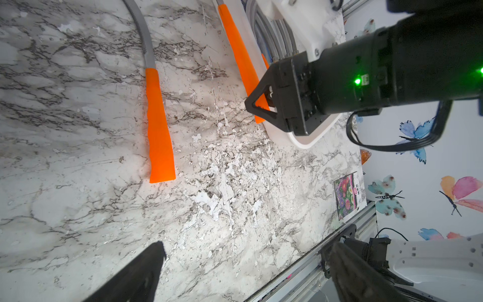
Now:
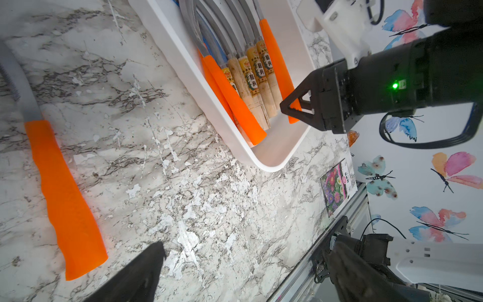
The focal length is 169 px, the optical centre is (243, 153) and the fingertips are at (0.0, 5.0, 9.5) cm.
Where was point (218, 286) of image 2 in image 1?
[243, 241]
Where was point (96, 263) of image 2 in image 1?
[168, 178]
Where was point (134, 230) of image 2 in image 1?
[192, 167]
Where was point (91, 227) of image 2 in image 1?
[169, 153]
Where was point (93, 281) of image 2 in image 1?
[161, 195]
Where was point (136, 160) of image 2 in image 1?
[201, 116]
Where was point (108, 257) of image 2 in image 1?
[175, 178]
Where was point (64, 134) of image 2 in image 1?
[163, 83]
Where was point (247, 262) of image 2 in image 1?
[267, 230]
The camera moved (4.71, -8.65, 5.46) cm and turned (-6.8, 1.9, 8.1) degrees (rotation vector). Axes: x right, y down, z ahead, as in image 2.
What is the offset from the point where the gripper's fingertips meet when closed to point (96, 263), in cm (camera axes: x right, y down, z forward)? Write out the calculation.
Same point in image 1: (168, 178)
Lens distortion: small
Corrected for the turn = (168, 178) rotated by (6.8, -1.9, -8.1) degrees = (165, 169)
Parallax in y = 169 - 263 = -94 px
Pixels from centre = 169 - 153 = 16 px
Depth = (focal length · move down - pixels from centre · move ahead) / parallax = (169 · (-8.65) - 16 · 5.46) / (-94) = (-1461.85 - 87.36) / (-94) = -1549.21 / (-94) = 16.5 cm
Right of the camera ≈ -14.4 cm
Down from the camera ≈ 10.0 cm
From the fingertips = (right, down, depth) - fingertips = (-14.4, 10.0, 16.5) - (0.0, 5.0, 9.5) = (-14.4, 5.0, 7.0) cm
Between the fingers? no
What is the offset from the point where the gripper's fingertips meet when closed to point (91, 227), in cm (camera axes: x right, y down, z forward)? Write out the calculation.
Same point in image 1: (169, 153)
Lens distortion: small
Corrected for the turn = (169, 153) rotated by (6.8, -1.9, -8.1) degrees = (161, 144)
Parallax in y = 144 - 227 = -83 px
Pixels from centre = 144 - 153 = -9 px
Depth = (focal length · move down - pixels from centre · move ahead) / parallax = (169 · (-8.65) - (-9) · 5.46) / (-83) = (-1461.85 - (-49.14)) / (-83) = -1412.71 / (-83) = 17.0 cm
Right of the camera ≈ -15.3 cm
Down from the camera ≈ 6.9 cm
From the fingertips = (right, down, depth) - fingertips = (-15.3, 6.9, 17.0) - (0.0, 5.0, 9.5) = (-15.3, 1.9, 7.5) cm
Between the fingers? no
